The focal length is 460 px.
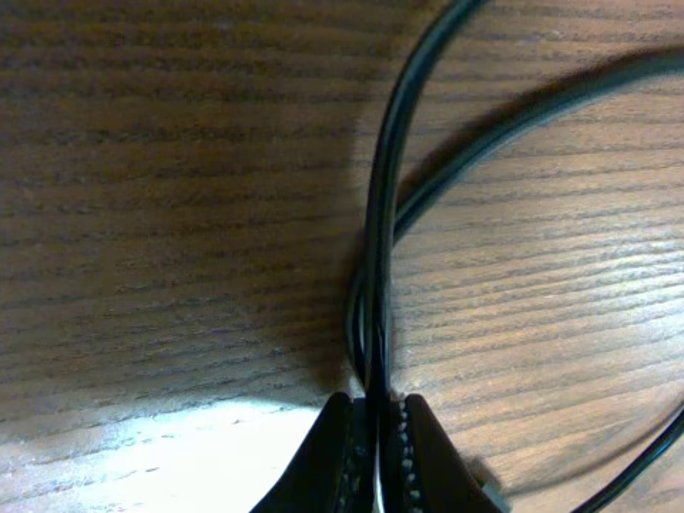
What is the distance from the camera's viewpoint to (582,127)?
90 mm

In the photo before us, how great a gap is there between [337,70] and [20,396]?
7.4cm

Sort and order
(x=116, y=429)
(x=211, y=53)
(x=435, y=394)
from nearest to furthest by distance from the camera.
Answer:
(x=211, y=53)
(x=116, y=429)
(x=435, y=394)

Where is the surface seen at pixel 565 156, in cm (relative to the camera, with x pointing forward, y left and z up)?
(9.2, -4.6, 2.1)

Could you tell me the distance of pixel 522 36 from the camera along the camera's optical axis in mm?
79

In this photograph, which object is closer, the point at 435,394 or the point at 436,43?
the point at 436,43

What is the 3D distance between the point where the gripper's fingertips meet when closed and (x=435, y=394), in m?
0.021

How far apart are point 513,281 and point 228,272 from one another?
0.203ft

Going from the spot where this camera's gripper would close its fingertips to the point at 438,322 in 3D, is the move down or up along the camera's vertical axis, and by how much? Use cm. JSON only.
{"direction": "up", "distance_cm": 1.9}

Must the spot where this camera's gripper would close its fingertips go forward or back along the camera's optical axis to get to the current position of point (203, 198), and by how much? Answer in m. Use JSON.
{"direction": "back", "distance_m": 0.020}

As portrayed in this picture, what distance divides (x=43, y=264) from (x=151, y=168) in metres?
0.022

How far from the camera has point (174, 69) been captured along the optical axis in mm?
66

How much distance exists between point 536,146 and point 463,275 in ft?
0.099

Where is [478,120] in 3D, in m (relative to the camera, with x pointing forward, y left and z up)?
(0.083, -0.025, 0.025)

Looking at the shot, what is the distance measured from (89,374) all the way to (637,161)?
0.387 ft

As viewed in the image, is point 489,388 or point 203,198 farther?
point 489,388

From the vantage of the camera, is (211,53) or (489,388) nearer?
(211,53)

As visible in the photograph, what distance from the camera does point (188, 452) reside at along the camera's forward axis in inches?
3.74

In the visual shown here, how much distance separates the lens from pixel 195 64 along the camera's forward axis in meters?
0.066

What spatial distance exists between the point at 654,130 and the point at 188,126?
0.096 meters

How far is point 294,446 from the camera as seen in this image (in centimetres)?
10.3

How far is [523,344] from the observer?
0.112 meters

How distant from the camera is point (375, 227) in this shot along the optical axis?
84 mm

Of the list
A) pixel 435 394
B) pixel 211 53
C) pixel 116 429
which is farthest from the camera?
pixel 435 394

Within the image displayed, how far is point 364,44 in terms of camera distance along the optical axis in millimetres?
72

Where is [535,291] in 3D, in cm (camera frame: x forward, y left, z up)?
(10.5, -4.6, -0.8)

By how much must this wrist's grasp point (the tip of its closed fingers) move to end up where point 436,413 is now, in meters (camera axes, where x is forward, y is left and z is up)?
(0.018, -0.017, -0.005)
